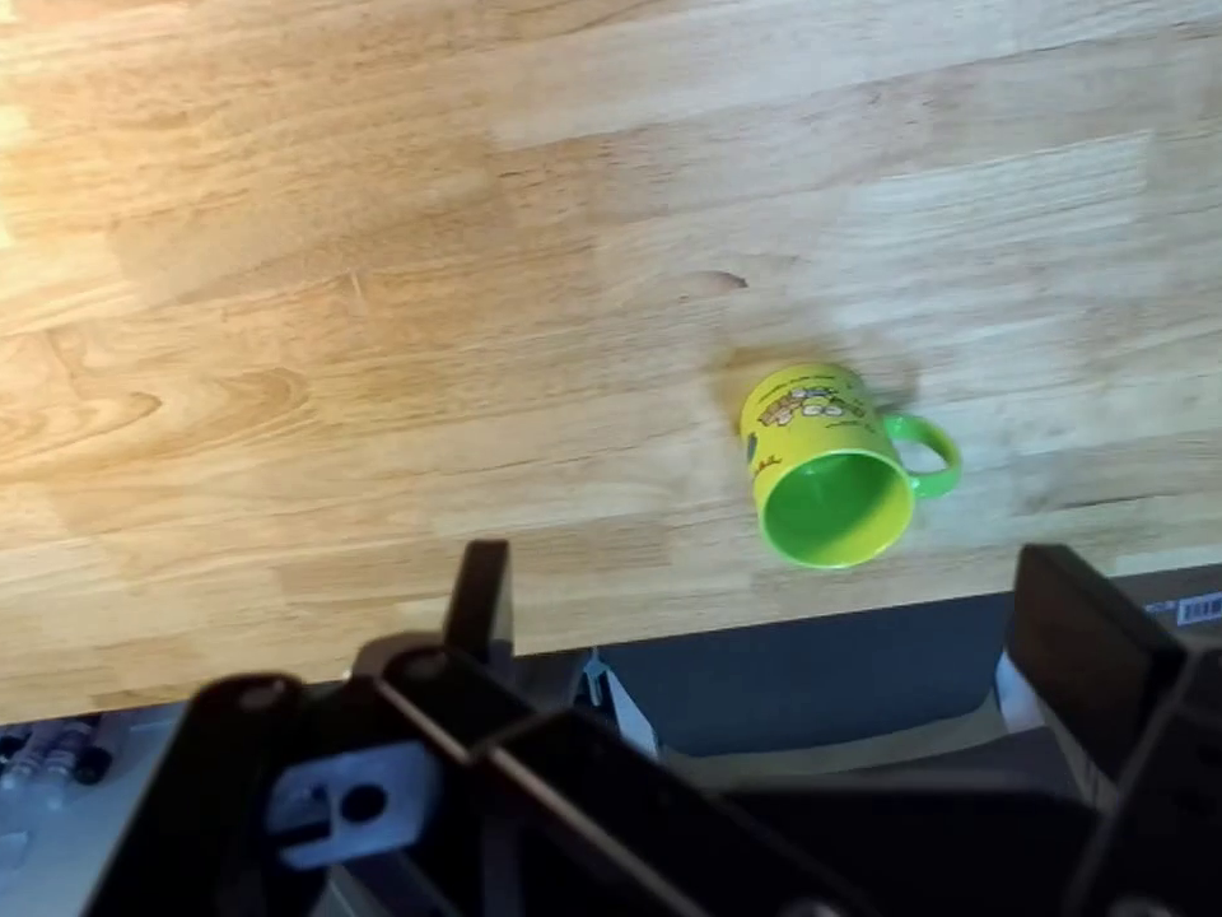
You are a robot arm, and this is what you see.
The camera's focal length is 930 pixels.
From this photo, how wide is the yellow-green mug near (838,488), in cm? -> The real-world width of the yellow-green mug near (838,488) is close to 12.2cm.
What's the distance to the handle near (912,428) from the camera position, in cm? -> In camera coordinates, the handle near (912,428) has a depth of 56.2cm.
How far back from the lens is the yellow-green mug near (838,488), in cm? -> From the viewpoint of this photo, the yellow-green mug near (838,488) is 58.6cm away.
